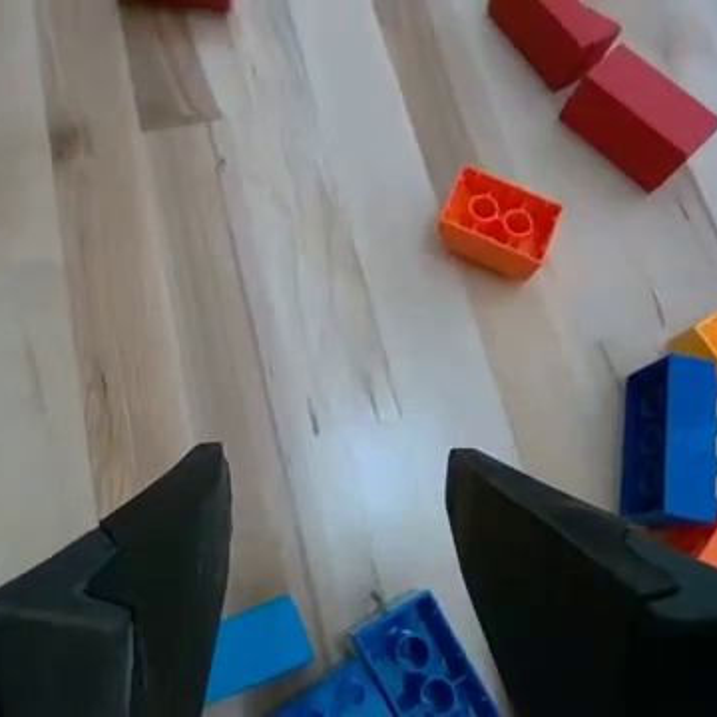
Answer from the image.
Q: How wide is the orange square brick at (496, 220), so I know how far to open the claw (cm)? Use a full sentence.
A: Measured across, the orange square brick at (496, 220) comes to 4.8 cm.
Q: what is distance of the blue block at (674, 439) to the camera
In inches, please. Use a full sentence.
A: Relative to the camera, the blue block at (674, 439) sits at a depth of 9.7 in.
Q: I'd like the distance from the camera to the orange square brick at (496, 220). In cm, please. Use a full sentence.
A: The orange square brick at (496, 220) sits 28.5 cm from the camera.
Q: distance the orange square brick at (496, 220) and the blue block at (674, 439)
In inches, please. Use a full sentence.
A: The estimated distance from the blue block at (674, 439) to the orange square brick at (496, 220) is 4.5 in.
